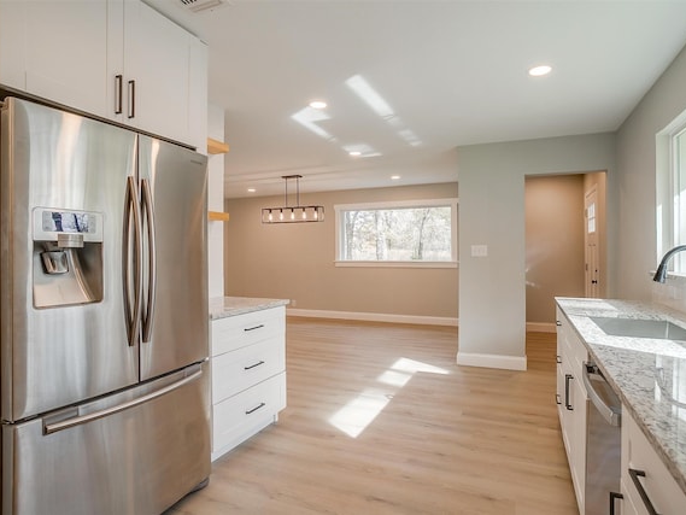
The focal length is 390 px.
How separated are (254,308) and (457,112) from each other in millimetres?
2264

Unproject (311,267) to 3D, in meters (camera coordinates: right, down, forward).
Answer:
(-0.60, 0.19, 7.63)

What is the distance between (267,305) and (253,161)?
2846mm

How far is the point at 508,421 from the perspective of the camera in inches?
111

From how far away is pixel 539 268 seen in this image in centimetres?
587

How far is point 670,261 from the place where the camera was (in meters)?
2.58

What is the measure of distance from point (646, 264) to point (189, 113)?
3287 mm

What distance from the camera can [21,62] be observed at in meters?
1.42

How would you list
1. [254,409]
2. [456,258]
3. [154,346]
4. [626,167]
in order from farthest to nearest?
[456,258] > [626,167] > [254,409] > [154,346]

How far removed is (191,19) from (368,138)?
222cm

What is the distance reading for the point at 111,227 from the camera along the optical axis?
1.58 meters

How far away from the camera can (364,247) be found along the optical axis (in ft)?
24.0

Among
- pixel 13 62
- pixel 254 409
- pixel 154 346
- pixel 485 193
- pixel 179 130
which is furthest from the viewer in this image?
pixel 485 193

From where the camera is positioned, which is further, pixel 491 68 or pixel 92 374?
pixel 491 68

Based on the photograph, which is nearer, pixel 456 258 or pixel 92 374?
pixel 92 374

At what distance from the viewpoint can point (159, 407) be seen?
5.84 ft

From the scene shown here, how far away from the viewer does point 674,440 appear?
0.72 metres

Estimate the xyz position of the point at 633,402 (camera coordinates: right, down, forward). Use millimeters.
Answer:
(681, 339, 905)

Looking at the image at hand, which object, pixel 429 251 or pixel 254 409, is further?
pixel 429 251

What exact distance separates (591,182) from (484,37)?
3869 mm

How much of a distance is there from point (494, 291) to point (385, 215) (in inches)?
130

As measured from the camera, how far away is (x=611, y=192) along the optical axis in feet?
12.2

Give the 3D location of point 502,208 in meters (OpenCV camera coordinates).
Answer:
(1.69, -0.52, 4.13)
